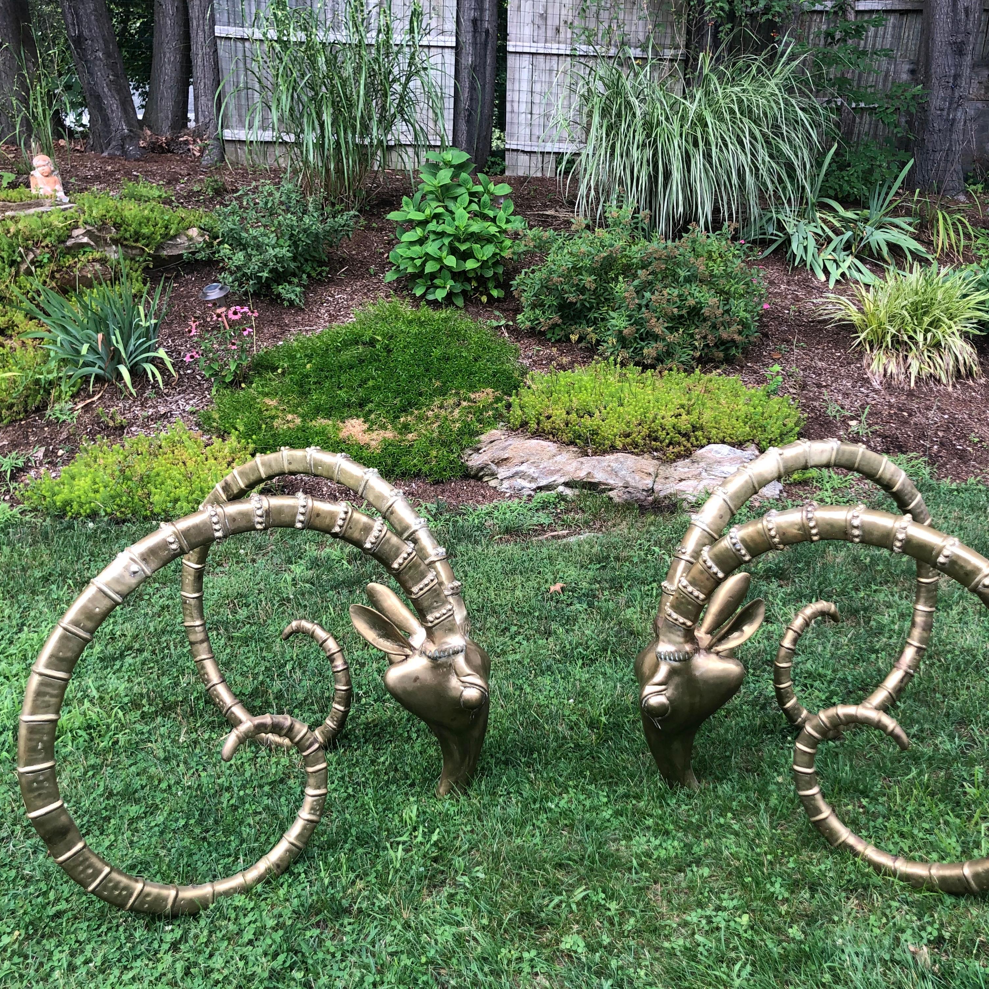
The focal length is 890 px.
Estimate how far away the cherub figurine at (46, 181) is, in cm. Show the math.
Opposite edges: (40, 153), (61, 203)
True size ≈ 36.2 cm
Apparent size = √((61 - 40)² + (203 - 153)²) = 54 px
Distance from the camera = focal length × true size / apparent size = 890 × 36.2 / 54 = 596.6 cm
